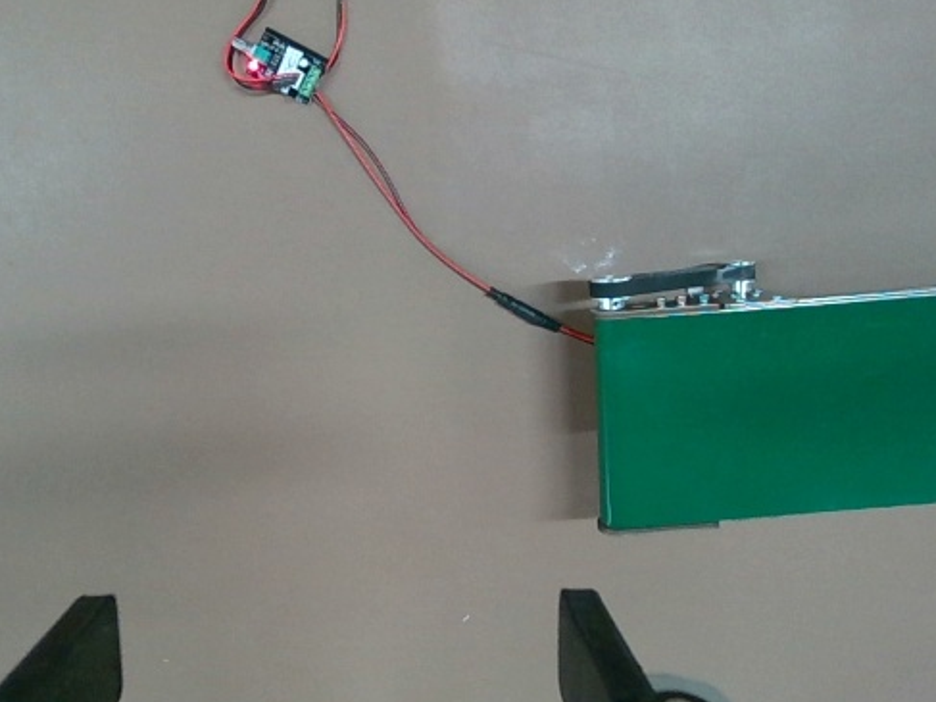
- What move in the plane perpendicular to the gripper's axis makes the tool tip face the small circuit board near (283, 60) head-on, in metres?
= 0.065 left and 0.216 up
- Determine if the end effector, advanced 0.2 m along its pointing direction, would still be short of the small circuit board near (283, 60). Reply YES or NO.
= YES
